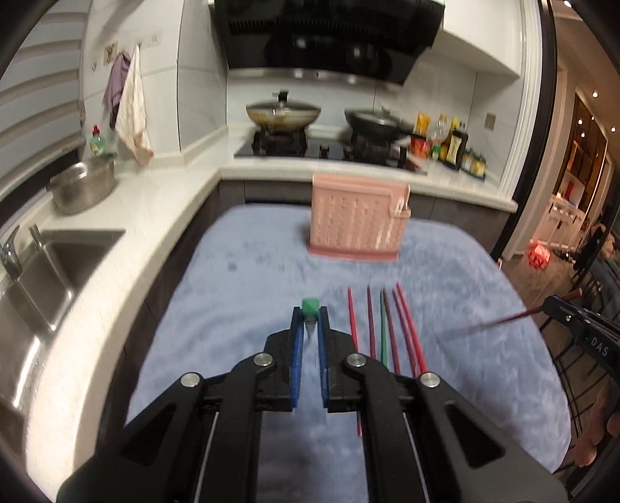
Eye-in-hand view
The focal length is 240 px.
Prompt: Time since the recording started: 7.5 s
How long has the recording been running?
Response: 7.5 seconds

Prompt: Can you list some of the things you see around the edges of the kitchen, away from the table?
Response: Sink, metal bowl, hanging cloths, stove, pans, bottles, range hood

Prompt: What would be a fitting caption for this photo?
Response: A gripper reaches over a table with thin colored sticks and a pink basket in a kitchen.

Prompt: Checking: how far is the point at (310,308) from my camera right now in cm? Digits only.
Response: 11.5

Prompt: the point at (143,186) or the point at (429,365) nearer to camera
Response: point at (429,365)

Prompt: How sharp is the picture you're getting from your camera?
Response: It is somewhat soft and blurry, though the main objects are still recognizable.

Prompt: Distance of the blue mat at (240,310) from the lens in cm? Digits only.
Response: 34.9

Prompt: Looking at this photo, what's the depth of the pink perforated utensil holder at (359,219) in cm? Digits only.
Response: 42.5

